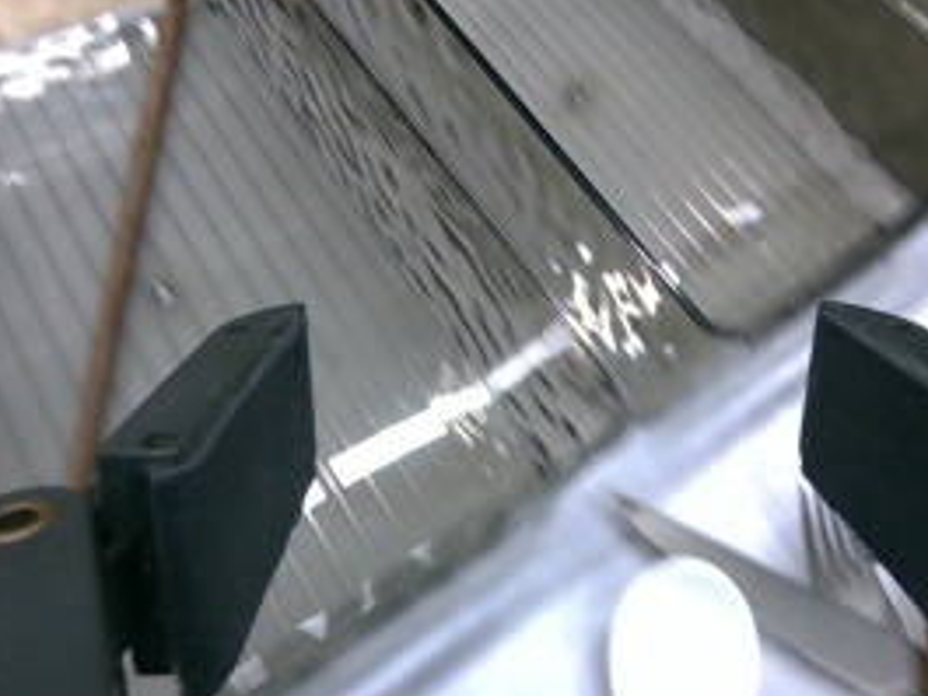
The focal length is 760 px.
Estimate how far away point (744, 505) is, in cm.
25.0
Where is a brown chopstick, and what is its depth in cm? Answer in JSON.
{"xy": [134, 239], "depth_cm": 26.0}
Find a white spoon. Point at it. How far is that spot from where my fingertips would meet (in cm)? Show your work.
Where the fingertips would meet: at (565, 348), depth ≈ 11.4 cm
White spoon: at (677, 634), depth ≈ 21.6 cm
Forward = object depth - fingertip depth = 21.6 - 11.4 = 10.2 cm
Right of the fingertips ≈ 4.1 cm
Down from the fingertips ≈ 8.9 cm
Total distance = √(forward² + right² + down²) = √(10.2² + 4.1² + 8.9²) = 14.1 cm
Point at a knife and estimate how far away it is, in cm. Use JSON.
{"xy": [789, 603], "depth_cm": 23.0}
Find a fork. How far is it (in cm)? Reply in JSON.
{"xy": [842, 561], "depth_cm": 24.3}
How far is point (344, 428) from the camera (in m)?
0.241
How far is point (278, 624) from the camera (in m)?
0.213
